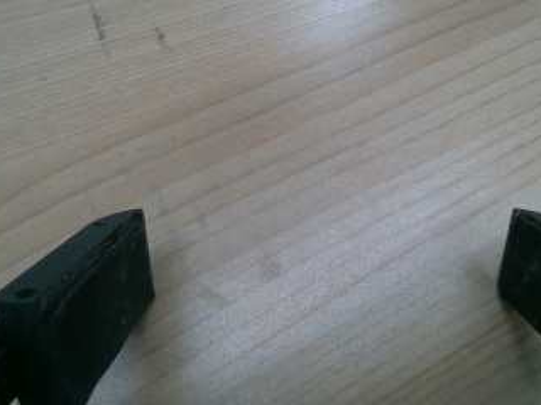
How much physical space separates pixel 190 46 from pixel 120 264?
9.7 cm

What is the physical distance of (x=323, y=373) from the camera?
0.286ft

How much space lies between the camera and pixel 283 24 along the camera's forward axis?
14.3 centimetres

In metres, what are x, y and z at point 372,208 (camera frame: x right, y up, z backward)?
(0.030, -0.002, -0.106)

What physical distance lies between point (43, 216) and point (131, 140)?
35 millimetres

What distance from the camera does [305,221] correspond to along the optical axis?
4.15 inches

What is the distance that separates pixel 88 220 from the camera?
110 millimetres

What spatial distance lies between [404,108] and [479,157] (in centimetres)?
2.8

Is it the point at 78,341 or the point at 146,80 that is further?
the point at 146,80

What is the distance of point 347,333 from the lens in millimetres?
91

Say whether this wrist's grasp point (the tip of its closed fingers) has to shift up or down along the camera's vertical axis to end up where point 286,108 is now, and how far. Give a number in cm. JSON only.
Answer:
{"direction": "up", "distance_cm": 3.9}

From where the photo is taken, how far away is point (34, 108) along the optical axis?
130 mm

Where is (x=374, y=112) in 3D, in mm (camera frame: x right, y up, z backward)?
(35, 30, -122)

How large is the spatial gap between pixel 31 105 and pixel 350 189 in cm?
11.4

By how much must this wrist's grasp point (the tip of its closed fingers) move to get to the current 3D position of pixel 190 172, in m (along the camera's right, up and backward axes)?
(-0.039, 0.017, -0.002)

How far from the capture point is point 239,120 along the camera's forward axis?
123mm

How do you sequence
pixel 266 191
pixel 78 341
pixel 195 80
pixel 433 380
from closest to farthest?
pixel 78 341 < pixel 433 380 < pixel 266 191 < pixel 195 80

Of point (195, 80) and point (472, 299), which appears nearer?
point (472, 299)

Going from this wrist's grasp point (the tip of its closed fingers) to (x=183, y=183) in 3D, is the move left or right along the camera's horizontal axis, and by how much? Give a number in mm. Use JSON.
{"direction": "left", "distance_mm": 40}

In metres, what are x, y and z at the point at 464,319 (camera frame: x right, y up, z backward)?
(0.049, -0.030, -0.090)

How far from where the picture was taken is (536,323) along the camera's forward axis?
2.90 inches

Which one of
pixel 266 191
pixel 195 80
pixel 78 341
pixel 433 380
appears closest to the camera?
pixel 78 341

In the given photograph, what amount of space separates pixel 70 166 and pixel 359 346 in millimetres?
102

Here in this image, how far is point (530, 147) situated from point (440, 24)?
6.1 centimetres

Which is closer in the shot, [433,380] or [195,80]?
[433,380]

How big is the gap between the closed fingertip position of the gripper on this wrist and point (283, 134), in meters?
0.032

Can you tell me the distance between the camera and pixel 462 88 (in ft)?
0.408
